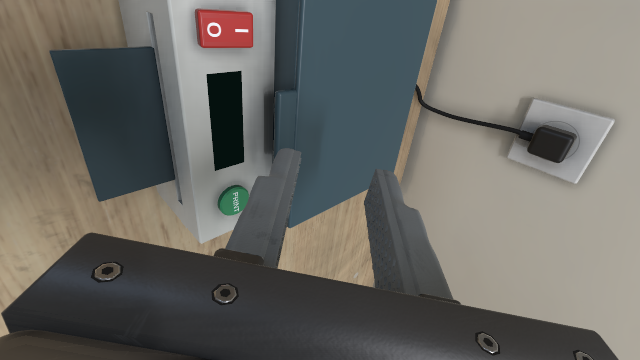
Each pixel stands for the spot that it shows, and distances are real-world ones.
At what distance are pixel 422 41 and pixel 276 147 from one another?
14.2 cm

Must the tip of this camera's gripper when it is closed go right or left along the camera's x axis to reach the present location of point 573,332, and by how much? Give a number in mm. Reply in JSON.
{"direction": "right", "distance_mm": 48}

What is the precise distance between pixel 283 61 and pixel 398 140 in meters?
0.141

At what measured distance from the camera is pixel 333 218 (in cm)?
46.3

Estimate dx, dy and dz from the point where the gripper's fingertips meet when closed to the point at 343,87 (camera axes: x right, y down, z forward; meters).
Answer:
(0.008, -0.057, 0.047)

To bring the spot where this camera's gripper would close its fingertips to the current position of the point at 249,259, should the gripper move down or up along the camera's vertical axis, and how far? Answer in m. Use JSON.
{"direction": "down", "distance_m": 0.021}

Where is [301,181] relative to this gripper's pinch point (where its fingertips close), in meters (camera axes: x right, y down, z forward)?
(-0.019, 0.002, 0.059)

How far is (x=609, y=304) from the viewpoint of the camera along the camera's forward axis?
408 millimetres

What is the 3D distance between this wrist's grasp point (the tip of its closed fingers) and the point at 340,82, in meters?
0.073

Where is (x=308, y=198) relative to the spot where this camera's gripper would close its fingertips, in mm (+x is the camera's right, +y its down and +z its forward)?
(-15, 14, 73)

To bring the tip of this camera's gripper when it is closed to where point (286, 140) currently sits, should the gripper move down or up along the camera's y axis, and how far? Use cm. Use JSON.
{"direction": "up", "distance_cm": 2.2}

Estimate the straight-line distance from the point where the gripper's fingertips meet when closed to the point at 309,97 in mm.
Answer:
57

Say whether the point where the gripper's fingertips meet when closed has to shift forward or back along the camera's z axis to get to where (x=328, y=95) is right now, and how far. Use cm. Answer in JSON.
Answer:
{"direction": "forward", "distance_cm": 4.0}

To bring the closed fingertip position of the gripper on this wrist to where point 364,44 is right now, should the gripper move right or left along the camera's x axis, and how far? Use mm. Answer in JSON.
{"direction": "right", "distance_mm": 21}

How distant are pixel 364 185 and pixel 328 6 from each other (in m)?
0.148

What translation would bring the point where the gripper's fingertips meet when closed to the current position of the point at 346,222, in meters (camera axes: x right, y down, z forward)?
(0.035, 0.067, 0.343)

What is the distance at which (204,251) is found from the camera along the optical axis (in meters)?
0.316

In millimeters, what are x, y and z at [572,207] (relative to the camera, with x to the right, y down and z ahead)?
(322, 35, 405)

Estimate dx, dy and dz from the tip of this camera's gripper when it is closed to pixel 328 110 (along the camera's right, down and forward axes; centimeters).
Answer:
(-0.1, -4.2, 4.6)

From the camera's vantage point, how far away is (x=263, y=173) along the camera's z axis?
8.51 inches
